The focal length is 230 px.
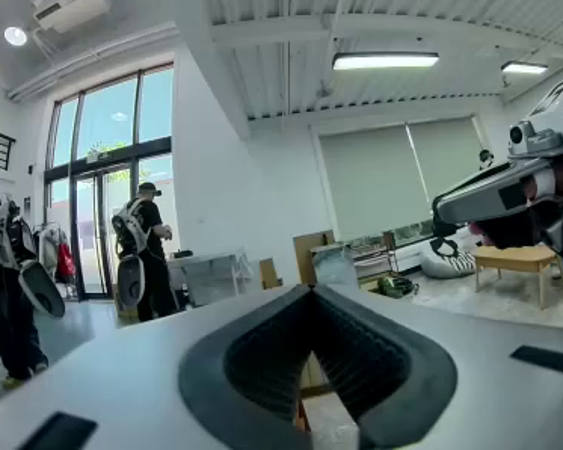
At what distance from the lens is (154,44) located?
344.1 cm

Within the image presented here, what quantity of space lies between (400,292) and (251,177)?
8.718ft

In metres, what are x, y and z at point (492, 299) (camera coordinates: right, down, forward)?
(2.053, 0.881, 1.738)

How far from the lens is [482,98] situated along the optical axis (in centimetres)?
329.6

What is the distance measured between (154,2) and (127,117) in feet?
7.871

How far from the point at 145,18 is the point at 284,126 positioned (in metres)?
3.871

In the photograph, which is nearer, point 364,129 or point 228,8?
point 228,8

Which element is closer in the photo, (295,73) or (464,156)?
(295,73)

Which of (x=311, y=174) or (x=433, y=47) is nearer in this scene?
(x=433, y=47)

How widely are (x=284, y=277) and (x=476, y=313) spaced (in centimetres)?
247.1

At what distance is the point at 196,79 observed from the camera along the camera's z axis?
3.428m

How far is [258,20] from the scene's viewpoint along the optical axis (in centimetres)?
142.1

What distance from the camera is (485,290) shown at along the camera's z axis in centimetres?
195.9

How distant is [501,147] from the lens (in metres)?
3.370

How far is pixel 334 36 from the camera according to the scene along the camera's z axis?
4.899 ft

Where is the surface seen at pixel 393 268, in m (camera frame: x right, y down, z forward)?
(1.704, 0.726, 3.331)

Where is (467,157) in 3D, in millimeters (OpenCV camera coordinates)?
(3675, -1192, 3481)

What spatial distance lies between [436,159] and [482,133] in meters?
1.446

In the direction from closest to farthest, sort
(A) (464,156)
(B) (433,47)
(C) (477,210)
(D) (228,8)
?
(C) (477,210)
(D) (228,8)
(B) (433,47)
(A) (464,156)

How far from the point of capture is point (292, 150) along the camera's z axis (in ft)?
11.274

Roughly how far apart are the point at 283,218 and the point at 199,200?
130.2 cm

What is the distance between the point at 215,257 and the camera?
2.708m

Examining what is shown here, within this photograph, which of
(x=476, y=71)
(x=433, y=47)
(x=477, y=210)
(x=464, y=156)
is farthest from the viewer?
(x=464, y=156)
